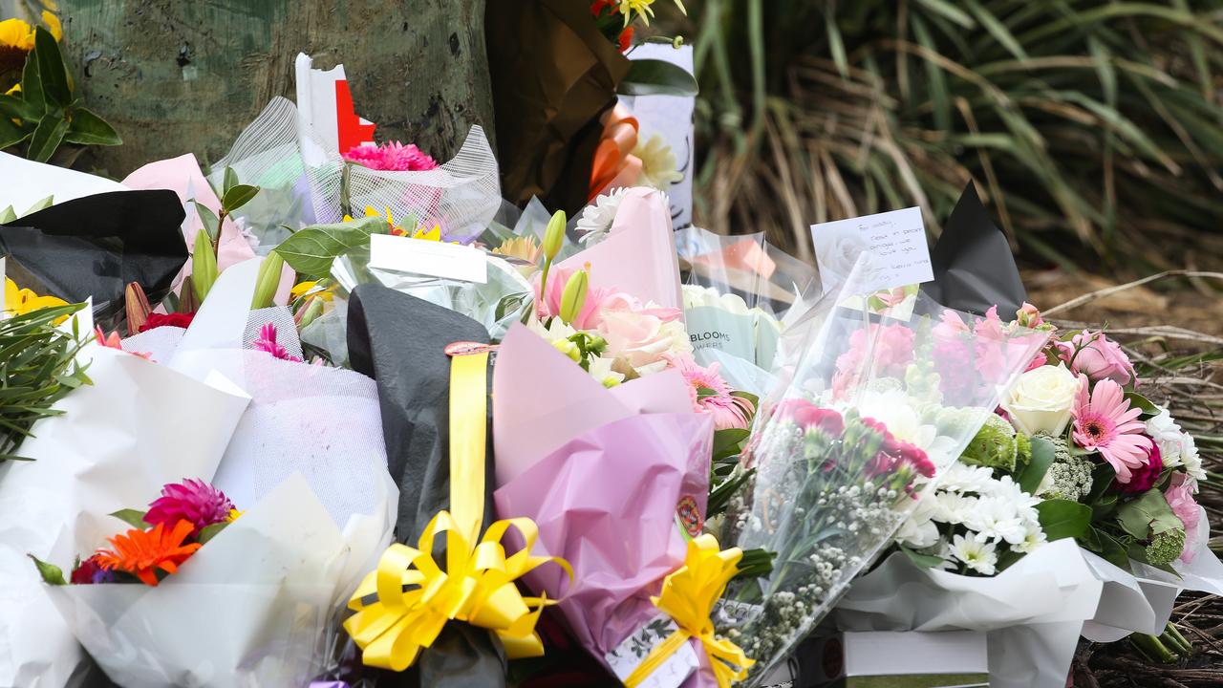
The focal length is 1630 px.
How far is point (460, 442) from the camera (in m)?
1.475
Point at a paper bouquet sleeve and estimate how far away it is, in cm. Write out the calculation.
Pixel: (418, 453)
Edges: (393, 291), (455, 684)
Size in the image = sqrt((455 - 393)**2 + (684 - 291)**2) = 398 px
True size ~ 36.9 cm
Distance = focal length * true size / size in the image = 1630 * 36.9 / 398 = 151.1 cm
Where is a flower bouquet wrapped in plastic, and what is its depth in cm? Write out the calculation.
Pixel: (854, 453)
Edges: (729, 636), (949, 313)
Size in the image = sqrt((949 - 729)**2 + (636 - 313)**2) = 391 px
True size ~ 37.0 cm
Distance = focal length * true size / size in the image = 1630 * 37.0 / 391 = 154.2 cm
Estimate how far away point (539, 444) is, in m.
1.461
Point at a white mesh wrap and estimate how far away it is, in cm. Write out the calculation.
Pixel: (378, 190)
Edges: (231, 148), (501, 200)
Size in the image = sqrt((501 - 231)**2 + (200 - 148)**2) = 275 px
True size ~ 31.7 cm
Distance = focal length * true size / size in the image = 1630 * 31.7 / 275 = 187.9 cm
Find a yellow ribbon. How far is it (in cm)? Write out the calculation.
Pixel: (468, 567)
Edges: (402, 670), (485, 352)
Size in the image = sqrt((485 - 402)**2 + (670 - 352)**2) = 329 px
True size ~ 27.8 cm
Distance = focal length * true size / size in the image = 1630 * 27.8 / 329 = 137.7 cm
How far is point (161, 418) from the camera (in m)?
1.488
